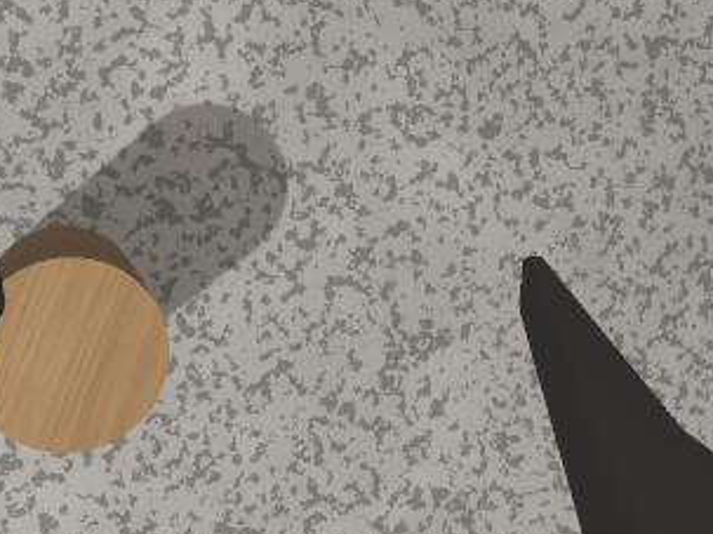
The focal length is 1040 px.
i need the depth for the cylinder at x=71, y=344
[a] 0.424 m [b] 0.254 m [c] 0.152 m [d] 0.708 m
[b]
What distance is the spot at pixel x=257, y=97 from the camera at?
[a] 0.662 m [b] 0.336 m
[b]
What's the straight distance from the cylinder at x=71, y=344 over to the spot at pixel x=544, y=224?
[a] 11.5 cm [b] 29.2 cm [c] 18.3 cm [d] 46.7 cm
[c]
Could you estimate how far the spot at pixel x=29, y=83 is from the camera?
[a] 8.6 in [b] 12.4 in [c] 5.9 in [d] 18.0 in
[b]
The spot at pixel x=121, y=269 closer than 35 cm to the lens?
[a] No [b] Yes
[b]
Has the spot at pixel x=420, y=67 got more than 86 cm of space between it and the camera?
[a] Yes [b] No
[b]
